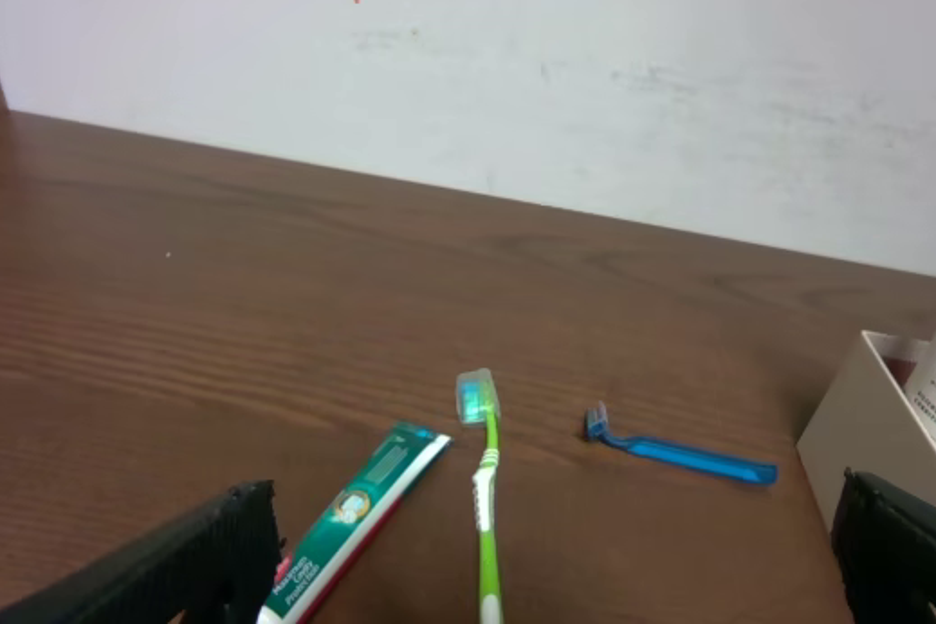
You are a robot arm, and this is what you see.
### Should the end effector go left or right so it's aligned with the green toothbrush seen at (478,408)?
left

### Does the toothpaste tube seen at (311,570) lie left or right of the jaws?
left

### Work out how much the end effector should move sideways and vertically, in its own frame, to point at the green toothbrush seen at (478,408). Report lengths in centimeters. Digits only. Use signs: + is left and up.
3.8, -13.0

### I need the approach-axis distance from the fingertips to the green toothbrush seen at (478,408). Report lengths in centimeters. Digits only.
20.2

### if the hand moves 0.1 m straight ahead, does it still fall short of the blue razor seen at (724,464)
Yep.

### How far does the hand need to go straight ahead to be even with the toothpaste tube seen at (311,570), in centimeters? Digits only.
8.7

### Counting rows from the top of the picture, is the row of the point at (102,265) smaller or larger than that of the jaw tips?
Smaller.

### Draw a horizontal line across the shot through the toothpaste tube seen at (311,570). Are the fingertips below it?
Nope.

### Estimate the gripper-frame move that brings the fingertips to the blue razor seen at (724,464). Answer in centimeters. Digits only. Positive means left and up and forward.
-10.2, -15.8, 18.8

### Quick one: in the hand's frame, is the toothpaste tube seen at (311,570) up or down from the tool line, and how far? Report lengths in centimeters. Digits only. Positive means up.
-12.3

